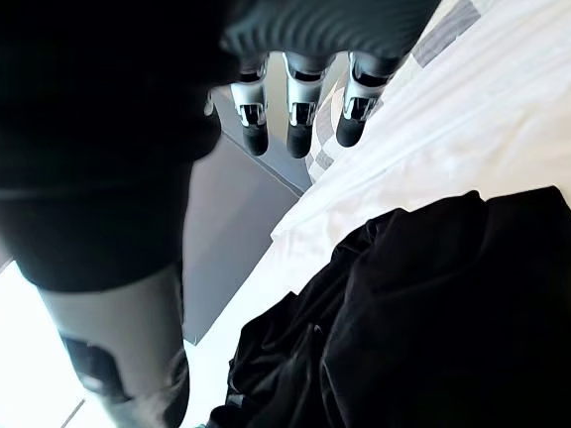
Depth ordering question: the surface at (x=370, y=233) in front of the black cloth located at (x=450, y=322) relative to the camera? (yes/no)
no
